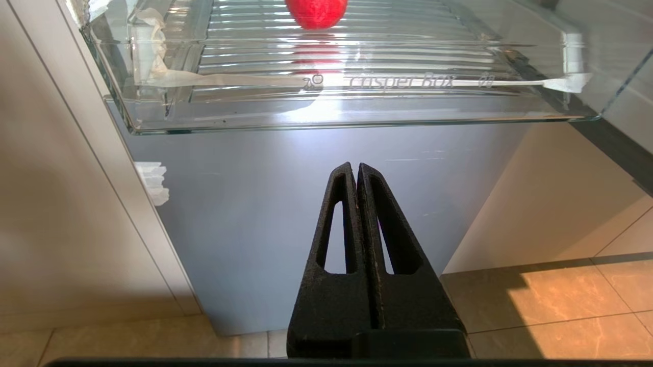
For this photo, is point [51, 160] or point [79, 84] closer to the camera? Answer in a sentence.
Point [79, 84] is closer to the camera.

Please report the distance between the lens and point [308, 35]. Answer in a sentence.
It's about 0.455 m away.

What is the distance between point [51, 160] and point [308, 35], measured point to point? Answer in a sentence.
My estimate is 0.463 m.

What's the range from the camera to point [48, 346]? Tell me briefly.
Around 0.915 m.

